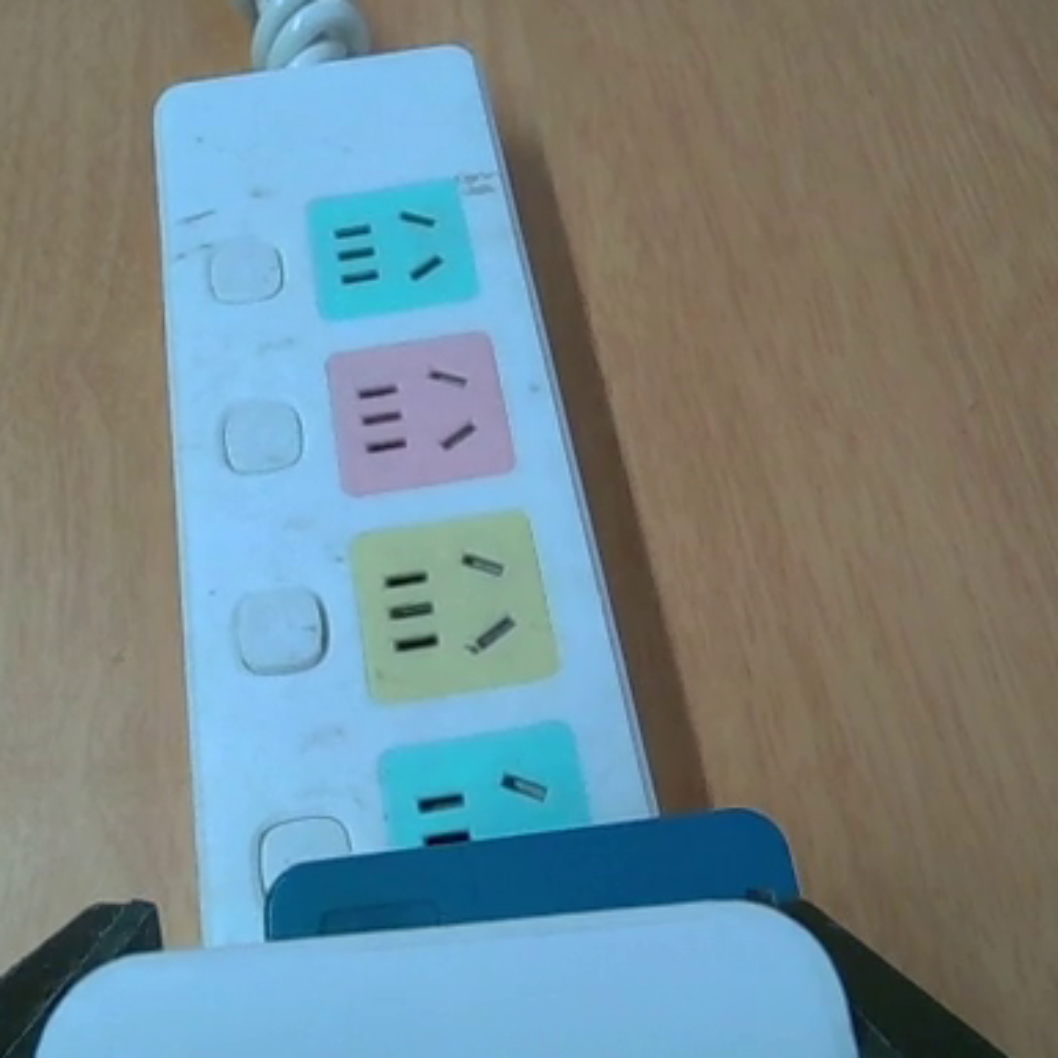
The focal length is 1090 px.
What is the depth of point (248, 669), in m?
0.19
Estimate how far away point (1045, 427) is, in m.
0.24
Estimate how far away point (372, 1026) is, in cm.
6.5
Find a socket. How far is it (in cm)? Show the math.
Pixel: (454, 603)
Opposite edges: (361, 620), (546, 594)
Apparent size = sqrt((546 - 361)^2 + (620 - 594)^2) = 187 px
True size: about 3.4 cm
Distance from the camera = focal length * true size / apparent size = 1090 * 3.4 / 187 = 19.8 cm
